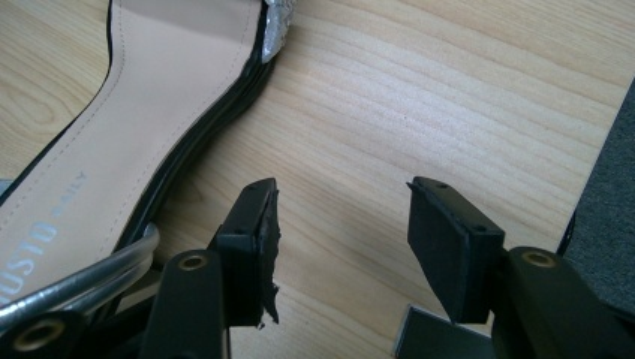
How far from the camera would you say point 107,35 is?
0.505ft

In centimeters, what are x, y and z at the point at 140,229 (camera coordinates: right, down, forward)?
(-5.8, 1.6, 10.6)

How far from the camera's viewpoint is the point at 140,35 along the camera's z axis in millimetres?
149

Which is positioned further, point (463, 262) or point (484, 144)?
point (484, 144)

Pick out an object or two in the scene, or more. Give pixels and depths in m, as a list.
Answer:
- sandal (152, 112): 0.127 m

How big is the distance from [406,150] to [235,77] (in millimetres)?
80

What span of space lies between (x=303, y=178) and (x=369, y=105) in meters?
0.04

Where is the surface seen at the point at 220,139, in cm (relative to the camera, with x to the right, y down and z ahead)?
(-4.5, -1.8, 15.2)

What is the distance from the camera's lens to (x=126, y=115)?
126 mm

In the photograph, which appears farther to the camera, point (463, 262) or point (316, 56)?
point (316, 56)

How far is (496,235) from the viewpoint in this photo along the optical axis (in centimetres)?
6.8

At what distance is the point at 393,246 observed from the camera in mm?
137

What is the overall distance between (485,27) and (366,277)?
0.13 metres

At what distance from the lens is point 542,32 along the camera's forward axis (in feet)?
0.48

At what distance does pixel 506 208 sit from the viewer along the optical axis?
0.14m

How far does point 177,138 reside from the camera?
0.394ft

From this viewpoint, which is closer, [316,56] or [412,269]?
[412,269]

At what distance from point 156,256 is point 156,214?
1.71 inches
